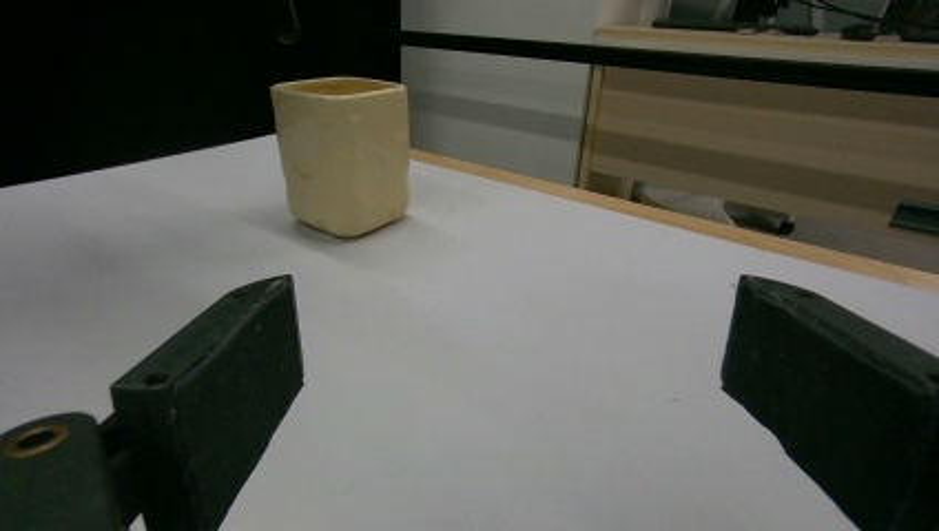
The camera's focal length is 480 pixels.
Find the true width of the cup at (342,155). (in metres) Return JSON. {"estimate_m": 0.097}
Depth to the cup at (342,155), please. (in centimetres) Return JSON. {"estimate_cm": 34.5}
